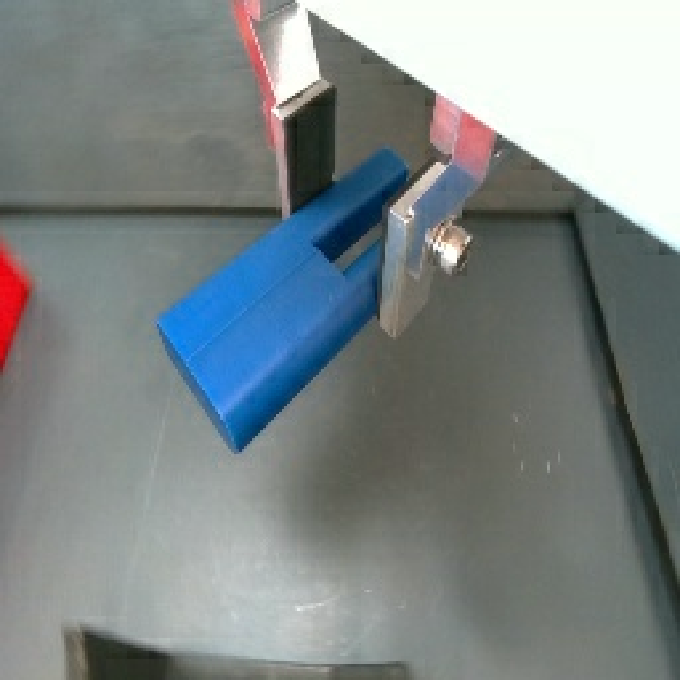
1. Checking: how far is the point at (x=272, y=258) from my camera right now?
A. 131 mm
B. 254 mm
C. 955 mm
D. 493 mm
A
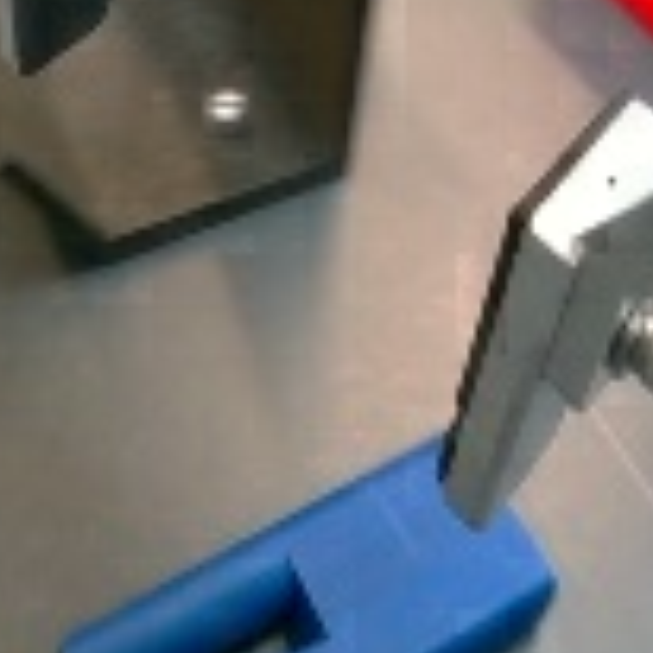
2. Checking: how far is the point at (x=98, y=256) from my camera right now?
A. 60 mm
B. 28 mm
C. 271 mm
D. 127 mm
C
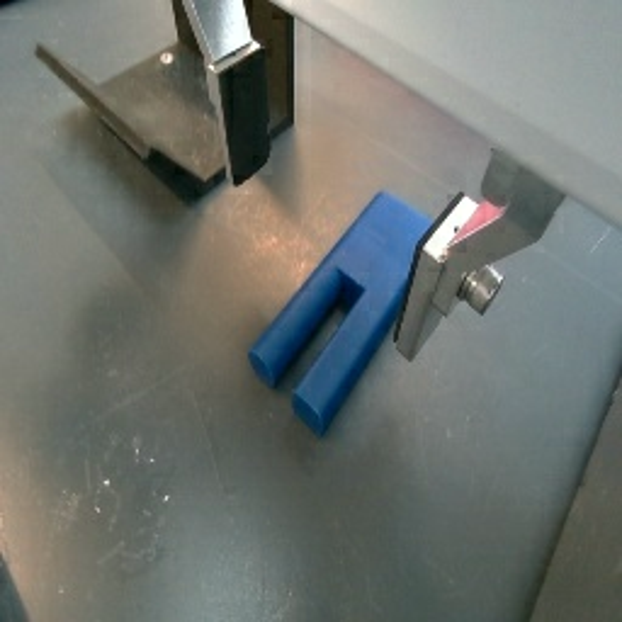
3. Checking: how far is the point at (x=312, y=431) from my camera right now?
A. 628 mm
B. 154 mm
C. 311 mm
B
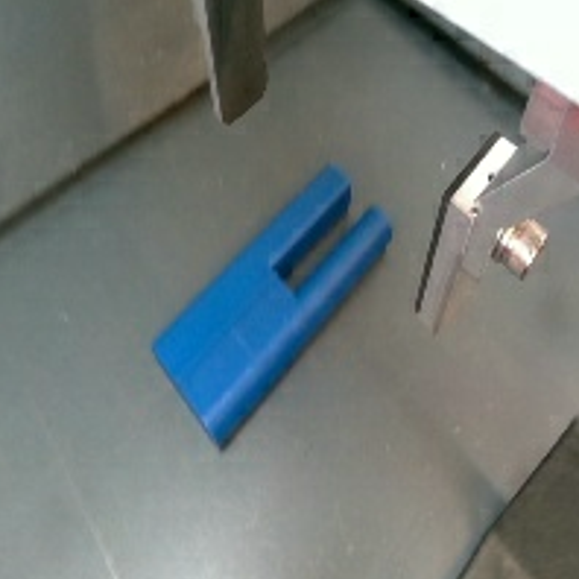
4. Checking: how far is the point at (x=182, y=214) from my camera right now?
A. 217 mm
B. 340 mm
A
